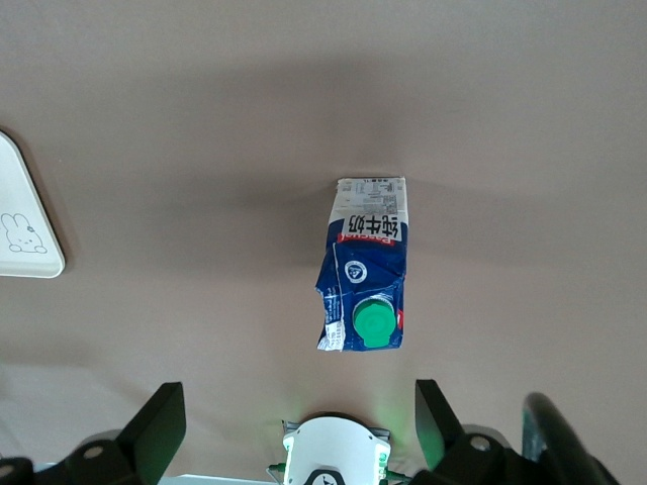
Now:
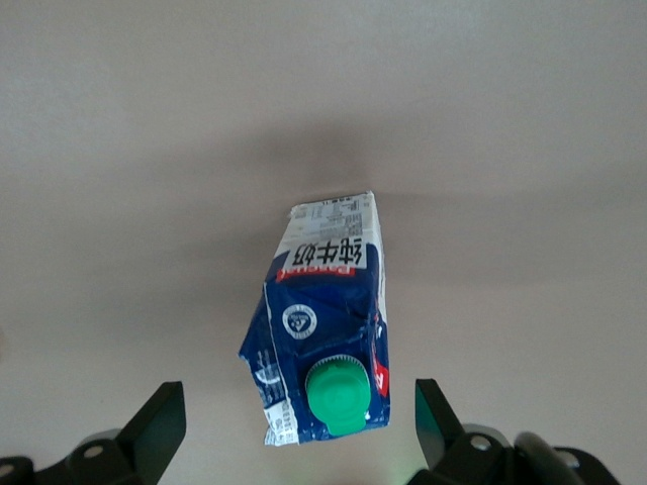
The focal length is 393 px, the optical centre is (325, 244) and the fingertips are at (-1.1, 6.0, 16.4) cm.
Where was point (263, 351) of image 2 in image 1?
[331, 287]
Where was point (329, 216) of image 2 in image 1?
[370, 193]
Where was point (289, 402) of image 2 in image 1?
[342, 322]
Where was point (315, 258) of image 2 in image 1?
[365, 228]
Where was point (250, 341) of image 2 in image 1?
[323, 279]
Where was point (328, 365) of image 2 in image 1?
[371, 302]
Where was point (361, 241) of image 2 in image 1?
[397, 220]
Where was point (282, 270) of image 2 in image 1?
[341, 234]
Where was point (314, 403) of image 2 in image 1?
[358, 325]
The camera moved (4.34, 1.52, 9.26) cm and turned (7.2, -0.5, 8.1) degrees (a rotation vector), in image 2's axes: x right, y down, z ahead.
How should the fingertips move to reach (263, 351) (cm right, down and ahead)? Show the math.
Match in image 1: (331, 287)
Lens distortion: small
Corrected for the turn = (331, 287) rotated by (-7.2, 0.5, -8.1) degrees = (344, 336)
Shift in x = 344 - 263 = 81 px
Pixels from centre = 344 - 325 = 19 px
Depth = (focal length × move right - pixels from centre × move ahead) / shift = (393 × 4.34 - 19 × 9.26) / 81 = (1705.62 - 175.94) / 81 = 1529.68 / 81 = 18.9 cm
Right of the camera = (x - centre x) × depth / focal length = (263 - 325) × 18.9 / 393 = -3.0 cm
Down from the camera = (y - centre y) × depth / focal length = (351 - 244) × 18.9 / 393 = 5.1 cm
Offset = (right, down, depth) - fingertips = (-3.0, 5.1, 18.9) - (-1.1, 6.0, 16.4) = (-1.9, -0.9, 2.5) cm
Is that point where the fingertips would close? no
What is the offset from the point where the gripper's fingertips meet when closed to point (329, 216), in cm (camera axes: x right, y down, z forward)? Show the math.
Match in image 1: (370, 193)
Lens distortion: small
Corrected for the turn = (370, 193) rotated by (-7.2, 0.5, -8.1) degrees = (369, 236)
Shift in x = 369 - 329 = 40 px
Pixels from centre = 369 - 325 = 44 px
Depth = (focal length × move right - pixels from centre × move ahead) / shift = (393 × 4.34 - 44 × 9.26) / 40 = (1705.62 - 407.44) / 40 = 1298.18 / 40 = 32.5 cm
Right of the camera = (x - centre x) × depth / focal length = (329 - 325) × 32.5 / 393 = 0.3 cm
Down from the camera = (y - centre y) × depth / focal length = (216 - 244) × 32.5 / 393 = -2.3 cm
Offset = (right, down, depth) - fingertips = (0.3, -2.3, 32.5) - (-1.1, 6.0, 16.4) = (1.4, -8.3, 16.1) cm
Is that point where the fingertips would close? no
